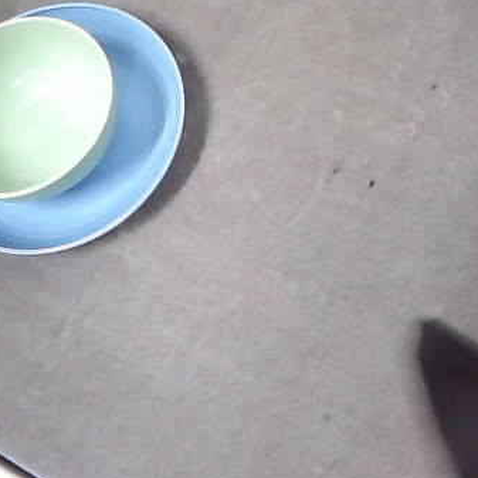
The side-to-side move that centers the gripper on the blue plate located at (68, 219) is 8.2 centimetres left.
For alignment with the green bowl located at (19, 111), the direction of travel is left.
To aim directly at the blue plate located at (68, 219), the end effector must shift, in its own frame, down.
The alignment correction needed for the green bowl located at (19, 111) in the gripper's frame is 12.6 centimetres left and 4.9 centimetres down.
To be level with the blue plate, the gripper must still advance 30.4 centimetres.
